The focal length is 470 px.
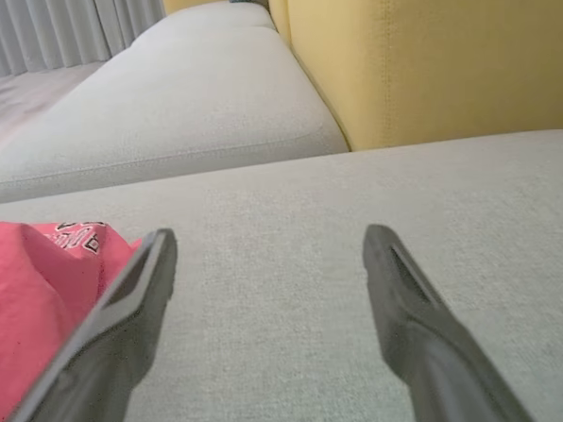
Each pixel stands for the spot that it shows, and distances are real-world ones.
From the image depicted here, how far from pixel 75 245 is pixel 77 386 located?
0.673ft

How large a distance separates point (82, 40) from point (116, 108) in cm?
334.1

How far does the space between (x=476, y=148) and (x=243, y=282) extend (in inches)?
11.03

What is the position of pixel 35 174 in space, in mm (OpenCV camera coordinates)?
(-350, -52, 645)

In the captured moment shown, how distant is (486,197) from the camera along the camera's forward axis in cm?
35.0

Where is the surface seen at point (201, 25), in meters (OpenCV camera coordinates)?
(-0.308, -0.715, 1.767)

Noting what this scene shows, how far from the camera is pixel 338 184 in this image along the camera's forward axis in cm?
39.6

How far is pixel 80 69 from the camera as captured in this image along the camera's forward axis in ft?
11.273

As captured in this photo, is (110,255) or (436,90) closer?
(110,255)

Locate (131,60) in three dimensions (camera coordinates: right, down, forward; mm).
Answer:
(-414, -415, 1263)

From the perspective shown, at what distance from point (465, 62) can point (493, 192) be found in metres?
0.256

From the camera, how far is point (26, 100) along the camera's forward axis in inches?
107.69

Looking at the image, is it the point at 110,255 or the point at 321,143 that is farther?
the point at 321,143

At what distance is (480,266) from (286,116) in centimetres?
46.7

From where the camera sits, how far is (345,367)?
0.739 ft

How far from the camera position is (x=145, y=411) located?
0.216m

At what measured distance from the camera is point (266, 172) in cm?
44.4

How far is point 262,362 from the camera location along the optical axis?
0.233 meters

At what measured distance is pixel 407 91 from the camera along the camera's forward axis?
57.4 cm

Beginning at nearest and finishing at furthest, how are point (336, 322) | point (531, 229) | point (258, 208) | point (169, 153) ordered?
point (336, 322) < point (531, 229) < point (258, 208) < point (169, 153)

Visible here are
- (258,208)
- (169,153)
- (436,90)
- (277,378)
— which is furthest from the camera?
(169,153)

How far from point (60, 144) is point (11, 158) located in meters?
0.075

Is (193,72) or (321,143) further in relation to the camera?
(193,72)
